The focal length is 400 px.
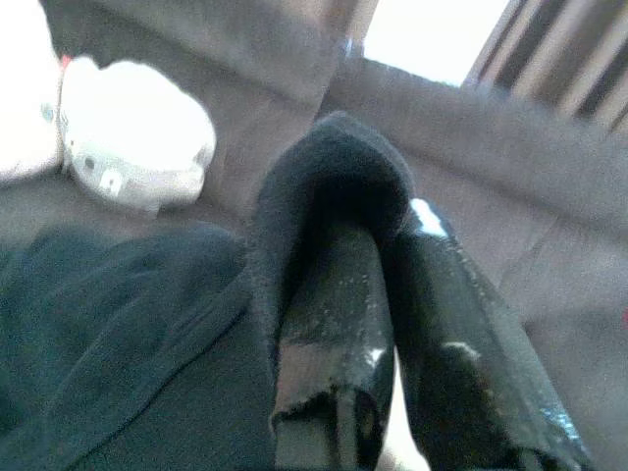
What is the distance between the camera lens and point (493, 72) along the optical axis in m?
1.151

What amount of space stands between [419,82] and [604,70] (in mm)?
616

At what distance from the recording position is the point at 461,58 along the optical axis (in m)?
1.148

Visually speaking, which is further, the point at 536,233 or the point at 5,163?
the point at 536,233

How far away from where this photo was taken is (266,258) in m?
0.067

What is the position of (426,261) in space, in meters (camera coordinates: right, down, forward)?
(0.018, 0.005, 0.066)

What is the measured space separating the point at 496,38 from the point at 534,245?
0.621 meters

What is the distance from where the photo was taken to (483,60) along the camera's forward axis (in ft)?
3.753

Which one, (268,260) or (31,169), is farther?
(31,169)

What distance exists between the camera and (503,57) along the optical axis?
1.139 m

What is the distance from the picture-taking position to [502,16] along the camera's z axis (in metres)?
1.088

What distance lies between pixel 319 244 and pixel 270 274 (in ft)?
0.033

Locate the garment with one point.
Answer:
(118, 352)

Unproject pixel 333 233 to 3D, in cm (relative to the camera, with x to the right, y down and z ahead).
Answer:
(0.3, 0.0, 7.0)

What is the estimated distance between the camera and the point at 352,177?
7.6cm

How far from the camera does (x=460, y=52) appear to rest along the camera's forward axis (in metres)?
1.145

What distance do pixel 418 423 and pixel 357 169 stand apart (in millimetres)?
44
